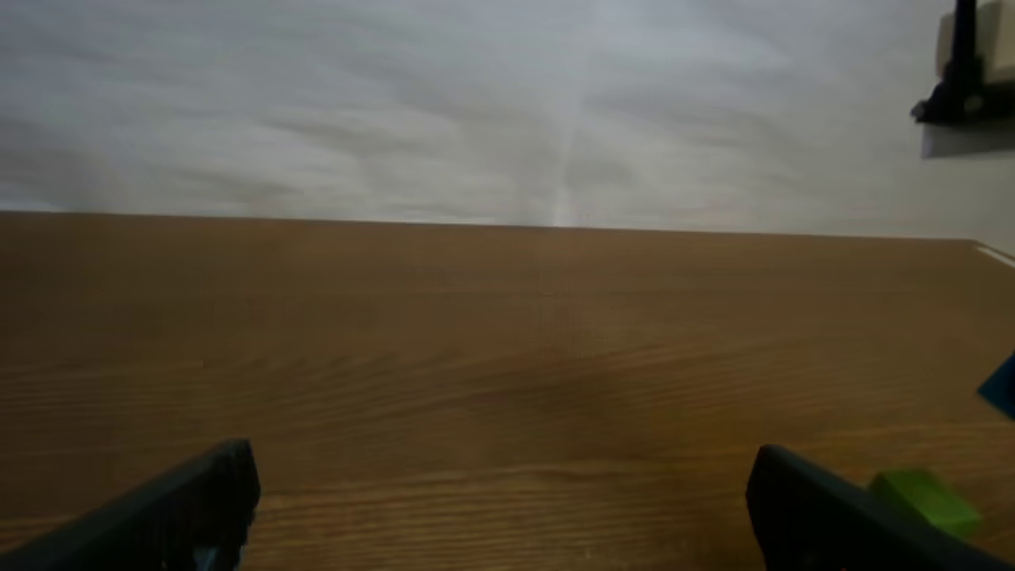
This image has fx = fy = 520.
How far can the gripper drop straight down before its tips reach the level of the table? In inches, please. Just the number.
7.0

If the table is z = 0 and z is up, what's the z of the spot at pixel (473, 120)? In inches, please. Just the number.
5.0

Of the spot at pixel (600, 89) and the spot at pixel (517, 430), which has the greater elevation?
spot at pixel (600, 89)

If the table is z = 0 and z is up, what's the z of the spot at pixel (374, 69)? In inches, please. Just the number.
6.8

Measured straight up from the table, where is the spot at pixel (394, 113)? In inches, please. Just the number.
5.1

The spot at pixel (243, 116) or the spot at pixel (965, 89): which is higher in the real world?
spot at pixel (965, 89)

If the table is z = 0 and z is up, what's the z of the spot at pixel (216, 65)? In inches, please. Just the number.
6.4

